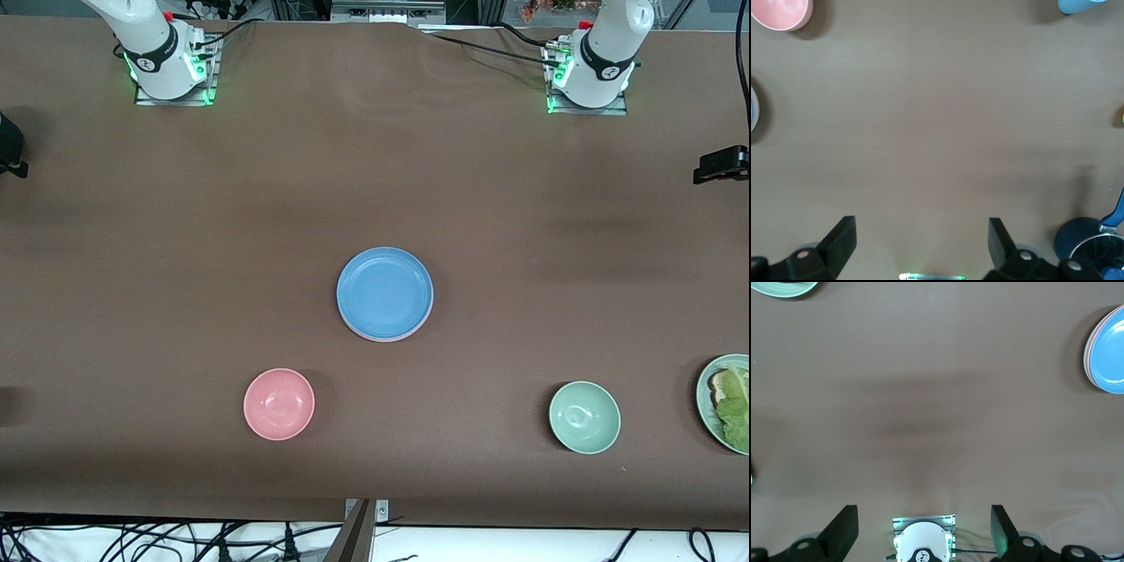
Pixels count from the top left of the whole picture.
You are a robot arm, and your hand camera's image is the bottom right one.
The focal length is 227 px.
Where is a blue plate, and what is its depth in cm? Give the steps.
Location: (1111, 347)
Endpoints: (1105, 321), (1105, 390)
Size in pixels = 390 − 321 = 69 px
Actual size ≈ 16.3 cm
Depth = focal length × actual size / size in pixels = 227 × 16.3 / 69 = 53.6 cm
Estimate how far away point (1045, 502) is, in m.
0.715
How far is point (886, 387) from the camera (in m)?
0.527
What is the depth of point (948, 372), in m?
0.526
